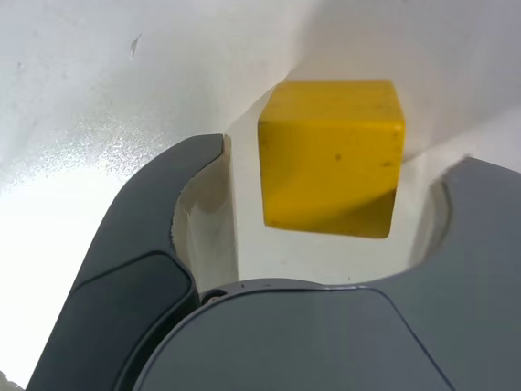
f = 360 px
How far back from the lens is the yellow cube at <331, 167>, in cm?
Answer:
9.8
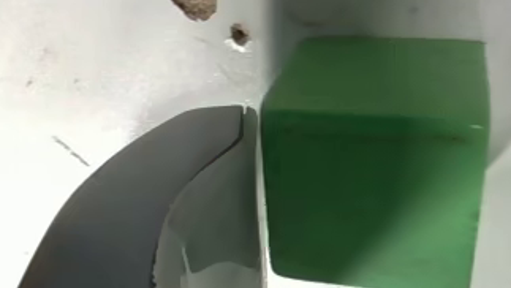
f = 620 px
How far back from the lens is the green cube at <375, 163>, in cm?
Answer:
10.4
